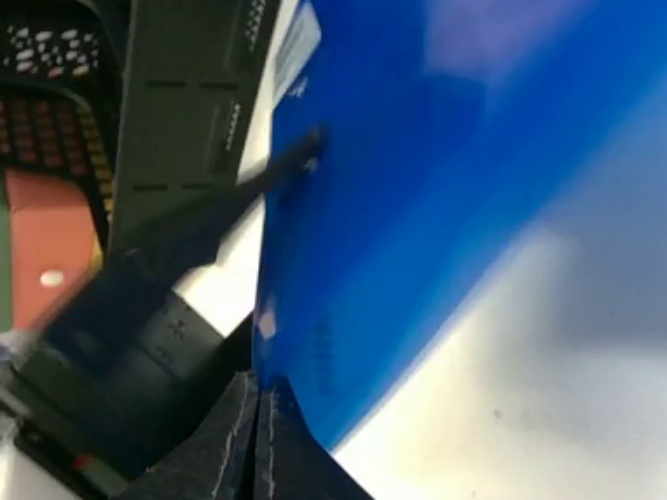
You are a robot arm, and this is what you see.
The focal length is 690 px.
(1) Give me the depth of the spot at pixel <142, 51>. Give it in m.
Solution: 0.400 m.
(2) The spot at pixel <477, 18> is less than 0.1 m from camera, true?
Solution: No.
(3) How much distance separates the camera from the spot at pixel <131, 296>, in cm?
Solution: 18.3 cm.
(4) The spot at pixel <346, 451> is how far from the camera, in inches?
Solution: 15.3 in.
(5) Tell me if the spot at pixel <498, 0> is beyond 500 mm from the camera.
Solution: No.
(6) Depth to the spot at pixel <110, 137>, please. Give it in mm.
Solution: 632 mm.
